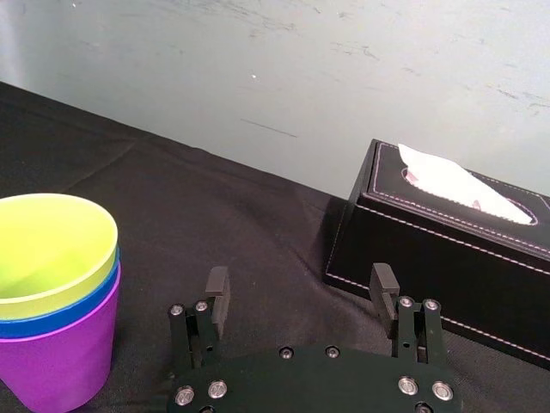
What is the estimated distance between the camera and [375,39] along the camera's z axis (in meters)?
0.548

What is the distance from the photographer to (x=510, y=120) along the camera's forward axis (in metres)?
0.548

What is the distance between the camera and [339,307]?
0.907 feet

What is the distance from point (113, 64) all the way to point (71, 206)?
679 mm

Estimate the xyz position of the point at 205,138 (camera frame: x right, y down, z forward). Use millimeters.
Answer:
(-158, -160, 735)

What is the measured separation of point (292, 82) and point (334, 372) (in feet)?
1.915

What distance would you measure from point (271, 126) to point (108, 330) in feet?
1.857

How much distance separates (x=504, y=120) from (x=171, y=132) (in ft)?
2.113

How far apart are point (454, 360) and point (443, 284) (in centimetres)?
5.9

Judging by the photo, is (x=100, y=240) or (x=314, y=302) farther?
(x=314, y=302)

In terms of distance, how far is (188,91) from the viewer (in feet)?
2.268

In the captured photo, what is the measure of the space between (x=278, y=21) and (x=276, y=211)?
15.29 inches

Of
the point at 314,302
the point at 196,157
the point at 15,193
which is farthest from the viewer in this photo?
the point at 196,157

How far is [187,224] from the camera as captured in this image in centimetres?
31.9

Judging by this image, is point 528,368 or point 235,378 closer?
point 235,378

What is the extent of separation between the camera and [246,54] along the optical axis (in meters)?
0.622

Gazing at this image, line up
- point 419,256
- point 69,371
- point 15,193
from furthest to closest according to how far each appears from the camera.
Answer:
point 15,193 → point 419,256 → point 69,371

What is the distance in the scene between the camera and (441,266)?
253 mm

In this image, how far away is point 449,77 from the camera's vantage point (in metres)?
0.544

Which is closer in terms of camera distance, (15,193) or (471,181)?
(471,181)

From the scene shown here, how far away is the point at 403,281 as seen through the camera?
0.887 feet

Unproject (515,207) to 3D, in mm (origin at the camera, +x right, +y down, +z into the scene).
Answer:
(193, -3, 274)

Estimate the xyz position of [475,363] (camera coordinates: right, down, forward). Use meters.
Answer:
(0.153, 0.118, 0.260)
